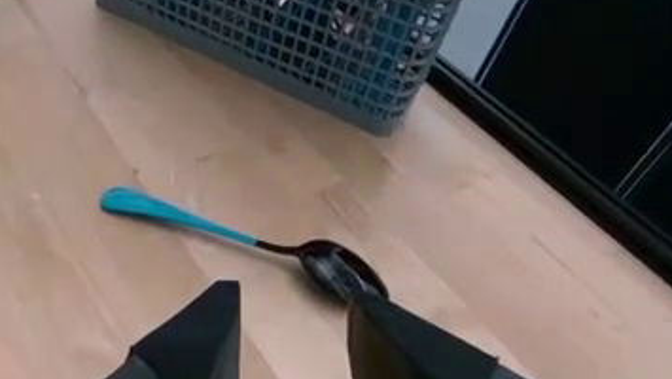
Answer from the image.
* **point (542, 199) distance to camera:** 51.5 cm
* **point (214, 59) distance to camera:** 53.7 cm
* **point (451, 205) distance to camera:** 48.3 cm
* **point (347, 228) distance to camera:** 43.8 cm
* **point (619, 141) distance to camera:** 152.5 cm
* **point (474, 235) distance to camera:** 46.6 cm
